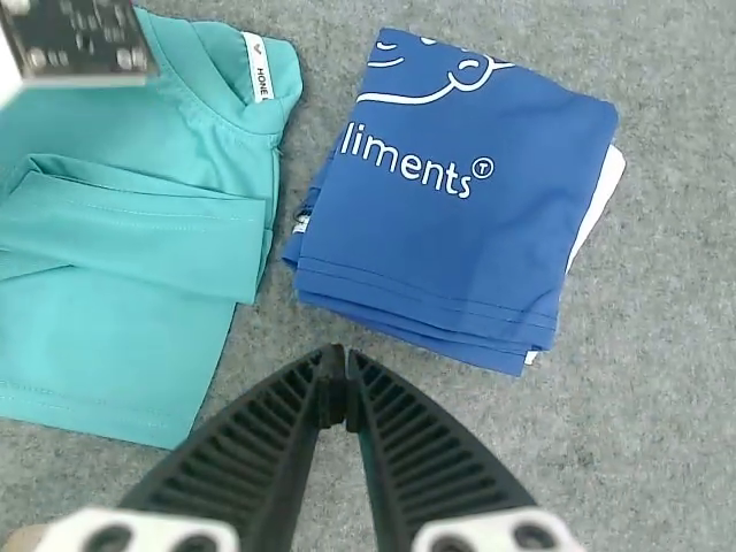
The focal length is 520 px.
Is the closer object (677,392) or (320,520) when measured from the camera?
(320,520)

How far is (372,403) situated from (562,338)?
27.1 centimetres

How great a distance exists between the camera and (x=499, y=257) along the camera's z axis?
11.19 inches

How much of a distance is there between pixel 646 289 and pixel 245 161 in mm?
290

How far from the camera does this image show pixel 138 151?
27.6 centimetres

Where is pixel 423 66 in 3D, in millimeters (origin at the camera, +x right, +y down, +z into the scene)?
(25, -119, 294)

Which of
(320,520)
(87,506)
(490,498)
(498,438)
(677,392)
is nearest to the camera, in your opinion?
(490,498)

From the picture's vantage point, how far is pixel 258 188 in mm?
281

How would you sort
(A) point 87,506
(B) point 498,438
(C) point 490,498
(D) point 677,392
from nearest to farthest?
(C) point 490,498 → (A) point 87,506 → (B) point 498,438 → (D) point 677,392

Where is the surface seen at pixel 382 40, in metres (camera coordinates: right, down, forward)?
(0.002, -0.136, 0.299)

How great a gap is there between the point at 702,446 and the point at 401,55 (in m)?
0.345

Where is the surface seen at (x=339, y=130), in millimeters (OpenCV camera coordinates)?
(-24, -88, 310)

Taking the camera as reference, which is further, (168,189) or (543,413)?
(543,413)

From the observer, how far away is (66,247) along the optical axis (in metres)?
0.259

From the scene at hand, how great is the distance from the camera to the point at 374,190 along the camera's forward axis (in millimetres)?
274

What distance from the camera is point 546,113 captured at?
300mm

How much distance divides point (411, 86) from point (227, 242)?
0.133 m

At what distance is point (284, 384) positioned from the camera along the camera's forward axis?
0.378 feet

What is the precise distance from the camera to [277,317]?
292 mm

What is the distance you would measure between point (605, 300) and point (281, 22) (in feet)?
0.910

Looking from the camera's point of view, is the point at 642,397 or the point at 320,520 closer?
the point at 320,520

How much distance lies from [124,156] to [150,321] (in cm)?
8.8

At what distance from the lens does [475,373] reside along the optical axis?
32.9 centimetres
